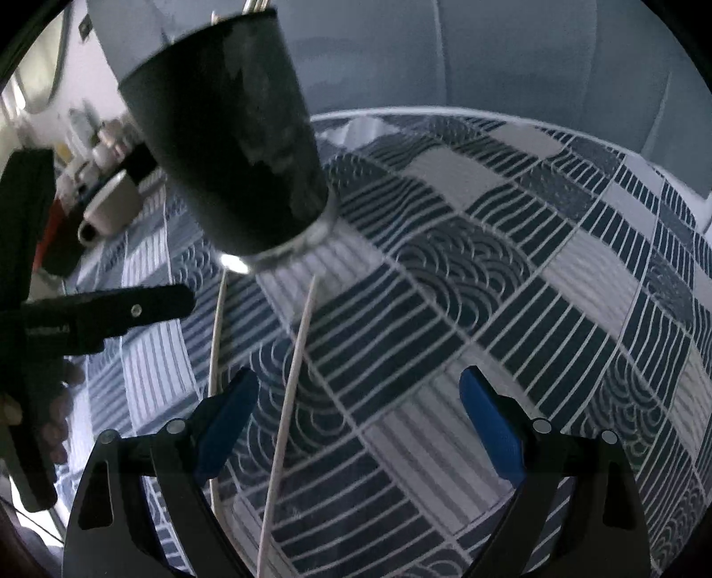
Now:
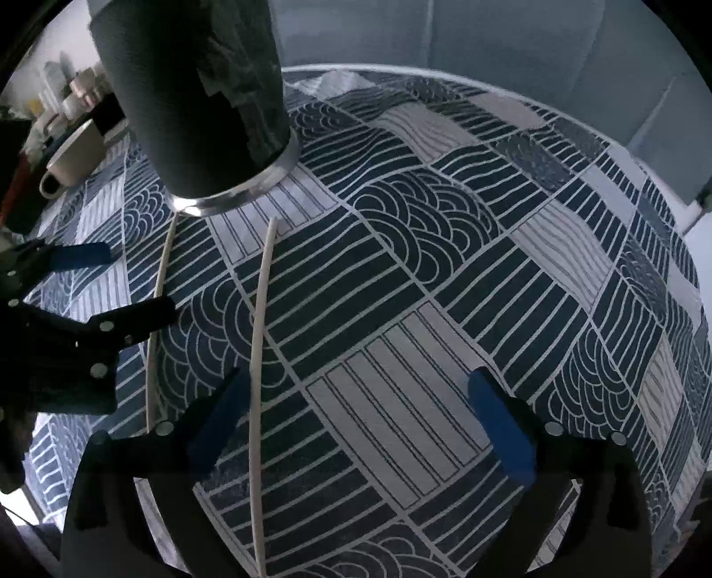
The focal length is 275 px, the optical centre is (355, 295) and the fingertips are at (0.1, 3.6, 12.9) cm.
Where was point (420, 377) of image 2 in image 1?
[464, 417]
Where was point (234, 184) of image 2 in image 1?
[280, 242]
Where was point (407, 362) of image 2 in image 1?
[451, 405]
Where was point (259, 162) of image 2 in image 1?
[302, 220]
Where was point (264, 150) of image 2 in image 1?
[306, 210]
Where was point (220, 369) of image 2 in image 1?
[280, 417]
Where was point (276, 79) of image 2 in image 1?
[311, 140]
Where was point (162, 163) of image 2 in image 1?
[208, 224]
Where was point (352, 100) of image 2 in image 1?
[381, 149]
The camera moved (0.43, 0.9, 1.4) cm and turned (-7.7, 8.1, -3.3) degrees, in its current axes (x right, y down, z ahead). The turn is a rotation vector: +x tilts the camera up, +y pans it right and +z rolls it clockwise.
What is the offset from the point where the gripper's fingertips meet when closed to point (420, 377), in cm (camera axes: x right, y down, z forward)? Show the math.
Same point in image 1: (464, 417)
Lens distortion: too large to triangulate
Depth ≈ 11.5 cm
Right of the camera ≈ 2.9 cm
Down from the camera ≈ 3.6 cm
Offset = (right, down, depth) − fingertips = (2.9, 3.6, 11.5) − (0.1, 3.6, 12.9) = (2.8, 0.0, -1.4) cm
Between the fingers? maybe
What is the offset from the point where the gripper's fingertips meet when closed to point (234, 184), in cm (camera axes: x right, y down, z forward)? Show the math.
Same point in image 1: (280, 242)
Lens distortion: too large to triangulate
Depth ≈ 15.5 cm
Right of the camera ≈ -7.8 cm
Down from the camera ≈ -7.2 cm
Offset = (right, down, depth) − fingertips = (-7.8, -7.2, 15.5) − (0.1, 3.6, 12.9) = (-7.9, -10.8, 2.6) cm
Between the fingers? no
